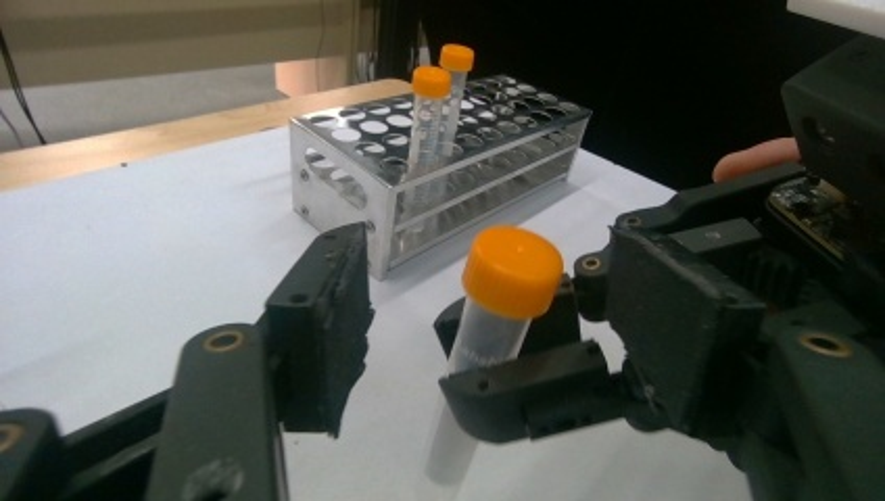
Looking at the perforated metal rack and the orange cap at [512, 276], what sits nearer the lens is the orange cap.
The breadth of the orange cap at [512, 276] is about 1.9 centimeters.
